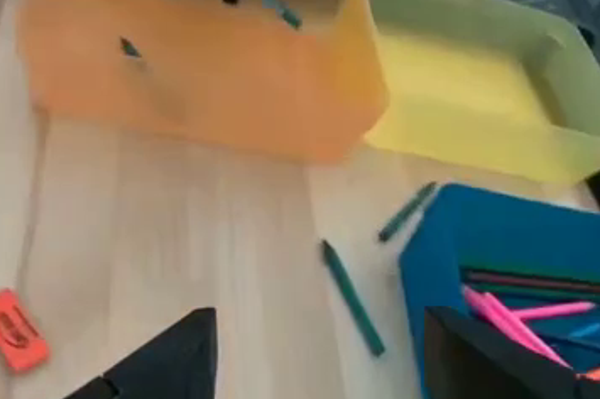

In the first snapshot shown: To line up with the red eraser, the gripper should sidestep left.
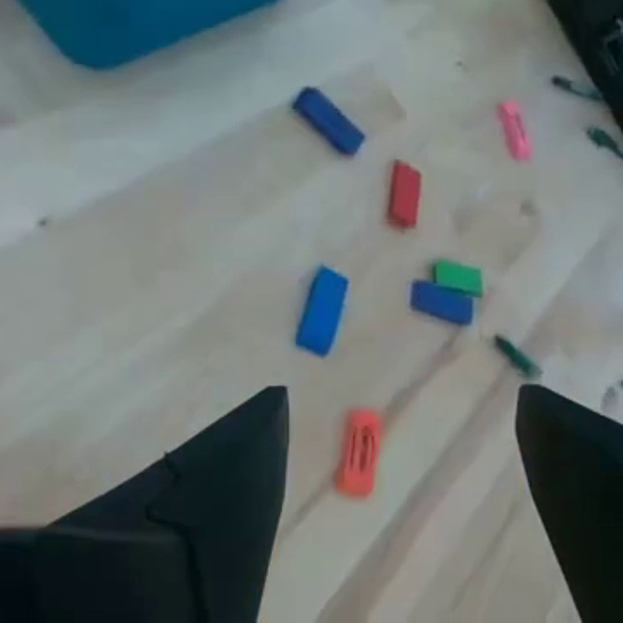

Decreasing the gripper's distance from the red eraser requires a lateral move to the right.
